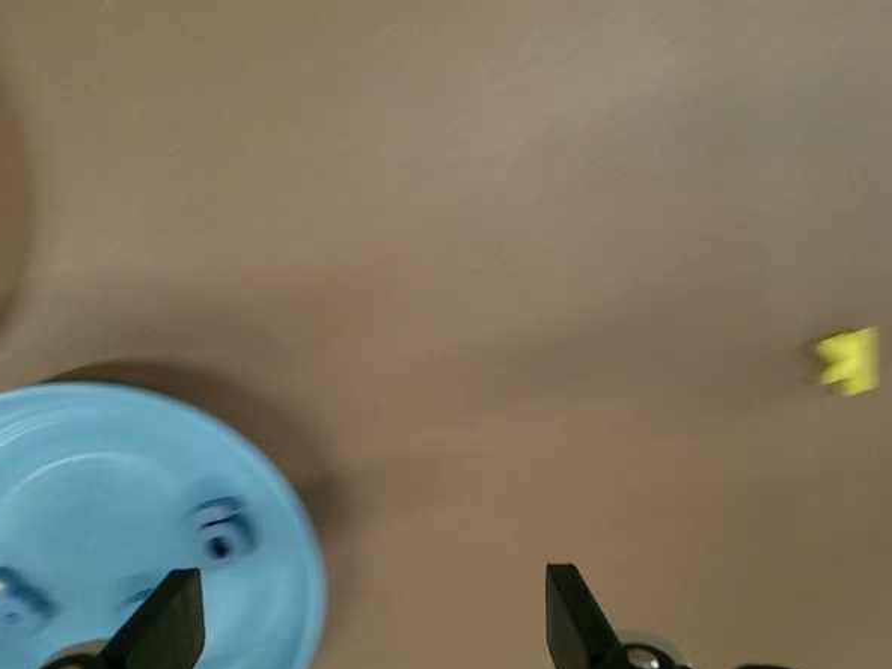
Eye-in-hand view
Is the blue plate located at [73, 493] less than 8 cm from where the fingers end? No
